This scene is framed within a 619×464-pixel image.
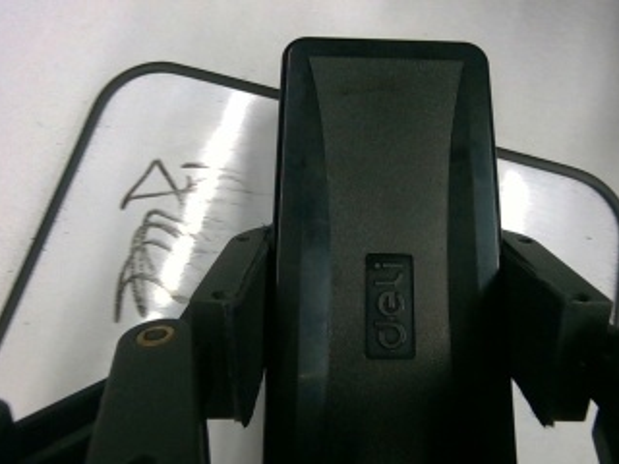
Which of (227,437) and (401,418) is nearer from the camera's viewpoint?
(401,418)

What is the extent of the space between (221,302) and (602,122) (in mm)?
130

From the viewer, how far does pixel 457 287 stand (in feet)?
0.254

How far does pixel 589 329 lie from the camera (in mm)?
58

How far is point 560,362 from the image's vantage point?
2.40 inches

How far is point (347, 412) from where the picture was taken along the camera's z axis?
0.073 m

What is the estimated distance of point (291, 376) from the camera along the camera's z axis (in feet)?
0.245

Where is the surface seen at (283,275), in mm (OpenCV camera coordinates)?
(-5, 8, 79)

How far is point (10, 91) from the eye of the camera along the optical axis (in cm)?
13.7

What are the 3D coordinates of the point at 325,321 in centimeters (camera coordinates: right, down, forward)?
(0.3, 1.6, 7.7)

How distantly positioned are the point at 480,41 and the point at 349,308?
10.7 cm

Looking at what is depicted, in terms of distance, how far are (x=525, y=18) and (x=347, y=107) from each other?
9.3 cm

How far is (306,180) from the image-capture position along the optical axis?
0.083m

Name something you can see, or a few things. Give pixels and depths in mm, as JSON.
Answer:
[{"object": "glossy black rectangular plastic box", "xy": [387, 223], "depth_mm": 80}]

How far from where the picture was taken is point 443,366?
74mm

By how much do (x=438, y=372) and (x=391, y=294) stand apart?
0.016m

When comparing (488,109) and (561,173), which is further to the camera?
(561,173)

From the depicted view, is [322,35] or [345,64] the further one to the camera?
[322,35]
